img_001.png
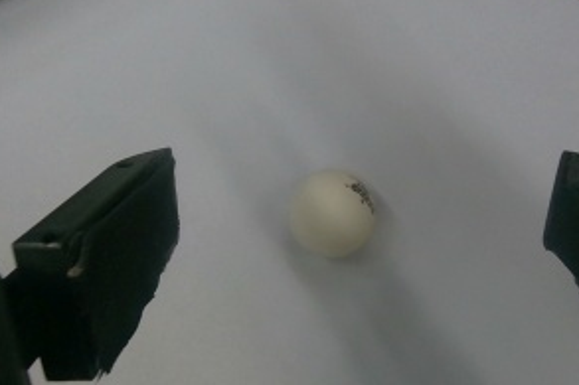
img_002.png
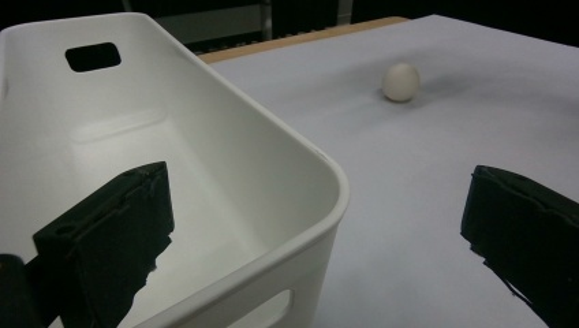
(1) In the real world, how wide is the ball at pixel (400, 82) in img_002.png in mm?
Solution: About 40 millimetres.
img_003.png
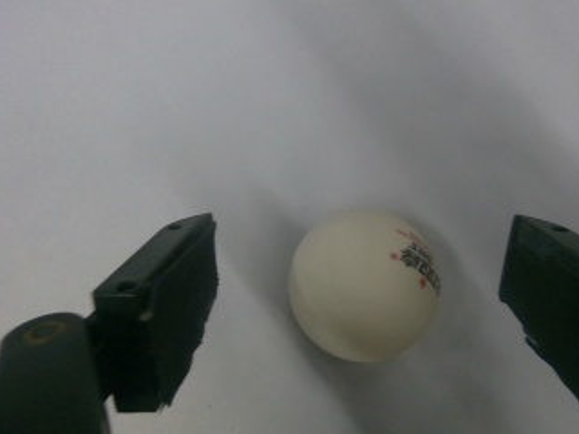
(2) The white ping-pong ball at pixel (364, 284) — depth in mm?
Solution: About 91 millimetres.
